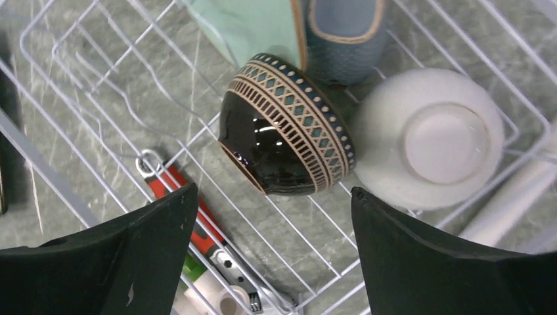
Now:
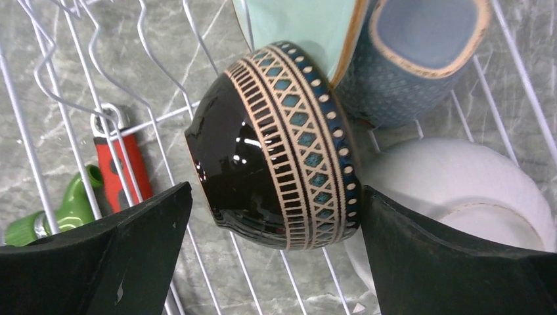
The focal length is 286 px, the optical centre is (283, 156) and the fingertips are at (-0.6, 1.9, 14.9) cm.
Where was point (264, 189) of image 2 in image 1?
[285, 154]
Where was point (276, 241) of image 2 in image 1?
[307, 187]
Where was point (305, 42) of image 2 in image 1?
[272, 47]
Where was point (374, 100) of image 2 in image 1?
[335, 68]
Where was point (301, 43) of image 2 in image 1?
[271, 50]
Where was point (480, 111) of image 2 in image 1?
[423, 42]
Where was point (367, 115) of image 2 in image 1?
[337, 80]
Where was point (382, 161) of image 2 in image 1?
[362, 107]
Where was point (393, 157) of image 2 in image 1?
[368, 101]
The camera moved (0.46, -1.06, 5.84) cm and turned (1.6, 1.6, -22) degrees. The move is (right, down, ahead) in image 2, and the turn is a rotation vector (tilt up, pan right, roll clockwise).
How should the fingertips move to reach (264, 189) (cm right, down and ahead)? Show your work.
In image 1: (285, 154)
Lens distortion: small
Without the rotation = (285, 154) rotated by (-1.6, -1.6, 22) degrees = (276, 161)
Parallax in y = 161 - 189 = -28 px
Pixels from centre = 161 - 156 = 5 px
Depth = (focal length * move down - pixels from centre * move ahead) / parallax = (286 * (-1.06) - 5 * 5.84) / (-28) = (-303.16 - 29.2) / (-28) = -332.36 / (-28) = 11.9 cm
Right of the camera = (x - centre x) * depth / focal length = (264 - 283) * 11.9 / 286 = -0.8 cm
Down from the camera = (y - centre y) * depth / focal length = (189 - 156) * 11.9 / 286 = 1.4 cm
From the fingertips = (right, down, depth) - fingertips = (-0.8, 1.4, 11.9) - (-0.6, 1.9, 14.9) = (-0.2, -0.5, -3.0) cm
Between the fingers? no
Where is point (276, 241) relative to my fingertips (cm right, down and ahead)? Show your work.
In image 1: (307, 187)
Lens distortion: small
Without the rotation = (307, 187) rotated by (-1.6, -1.6, 22) degrees = (284, 200)
Parallax in y = 200 - 241 = -41 px
Pixels from centre = 200 - 156 = 44 px
Depth = (focal length * move down - pixels from centre * move ahead) / parallax = (286 * (-1.06) - 44 * 5.84) / (-41) = (-303.16 - 256.96) / (-41) = -560.12 / (-41) = 13.7 cm
Right of the camera = (x - centre x) * depth / focal length = (276 - 283) * 13.7 / 286 = -0.3 cm
Down from the camera = (y - centre y) * depth / focal length = (241 - 156) * 13.7 / 286 = 4.1 cm
From the fingertips = (right, down, depth) - fingertips = (-0.3, 4.1, 13.7) - (-0.6, 1.9, 14.9) = (0.3, 2.2, -1.2) cm
Between the fingers? yes
